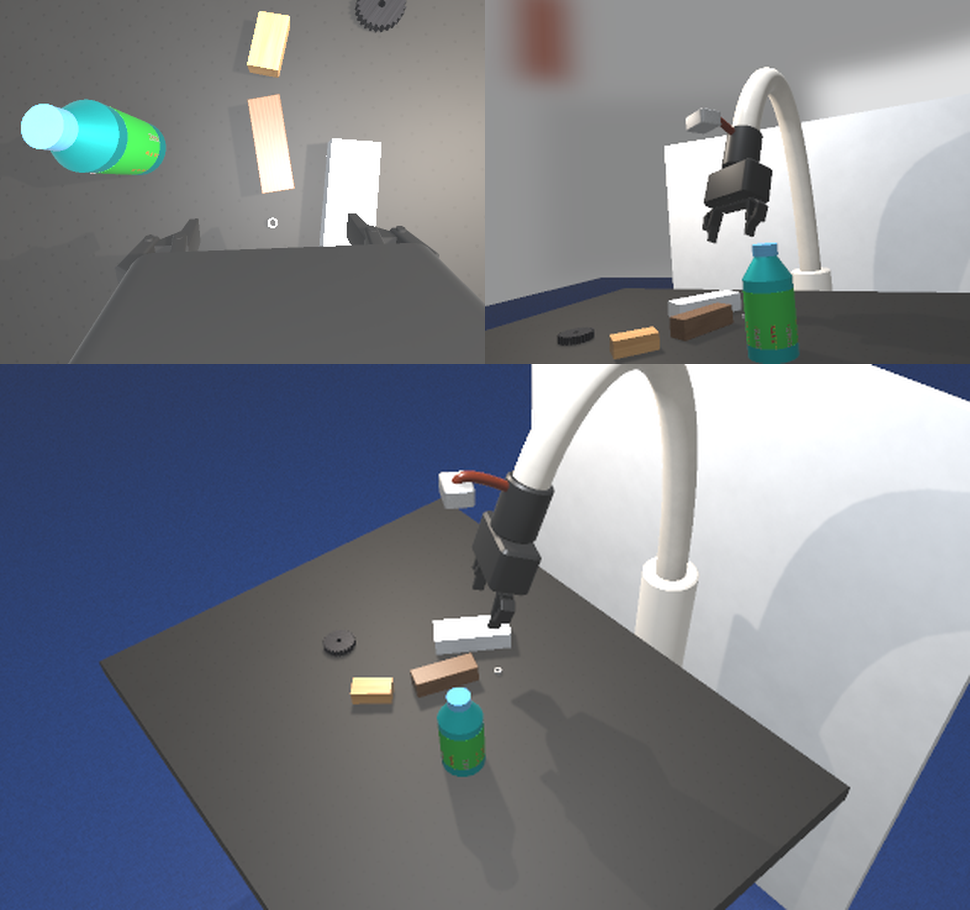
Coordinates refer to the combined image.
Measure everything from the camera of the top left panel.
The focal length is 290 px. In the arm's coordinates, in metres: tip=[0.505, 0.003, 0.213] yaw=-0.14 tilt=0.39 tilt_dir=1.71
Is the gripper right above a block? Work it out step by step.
Block: at (271, 143)
Spot straight below the gripper: (279, 208)
Error right in the image ≈ -0.005 m
Error up in the image ≈ 0.065 m
Image right, in the arm's axes = (cos(yaw), sin(yaw)) = (cos(-0.14), sin(-0.14)) = (0.990, -0.140)
Image up, in the arm's axes = (-sin(yaw), cos(yaw)) = (0.140, 0.990)
Move = error right × image right + error up × image up = -0.005 × (0.990, -0.140) + 0.065 × (0.140, 0.990) = (0.004, 0.065) m
Target = tip + move = (0.505, 0.003) + (0.004, 0.065) = (0.509, 0.068) m
Distance to move = √(0.004² + 0.065²) = 0.065 m
Lined up (within 0.02 m)? 0.065 ≥ 0.02, so no
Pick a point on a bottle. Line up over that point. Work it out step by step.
Bottle: at (94, 138)
Spot straight below the gripper: (279, 208)
Error right in the image ≈ -0.131 m
Error up in the image ≈ 0.063 m
Image right, in the arm's axes = (cos(yaw), sin(yaw)) = (cos(-0.14), sin(-0.14)) = (0.990, -0.140)
Image up, in the arm's axes = (-sin(yaw), cos(yaw)) = (0.140, 0.990)
Move = error right × image right + error up × image up = -0.131 × (0.990, -0.140) + 0.063 × (0.140, 0.990) = (-0.121, 0.081) m
Target = tip + move = (0.505, 0.003) + (-0.121, 0.081) = (0.384, 0.084) m
Distance to move = √((-0.121)² + 0.081²) = 0.146 m
Lined up to begin with (within 0.02 m)? 0.146 ≥ 0.02, so no
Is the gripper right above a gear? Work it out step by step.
Gear: at (380, 6)
Spot straight below the gripper: (279, 208)
Error right in the image ≈ 0.114 m
Error up in the image ≈ 0.208 m
Image right, in the arm's axes = (cos(yaw), sin(yaw)) = (cos(-0.14), sin(-0.14)) = (0.990, -0.140)
Image up, in the arm's axes = (-sin(yaw), cos(yaw)) = (0.140, 0.990)
Move = error right × image right + error up × image up = 0.114 × (0.990, -0.140) + 0.208 × (0.140, 0.990) = (0.142, 0.190) m
Target = tip + move = (0.505, 0.003) + (0.142, 0.190) = (0.647, 0.193) m
Distance to move = √(0.142² + 0.190²) = 0.237 m
Lined up (within 0.02 m)? 0.237 ≥ 0.02, so no
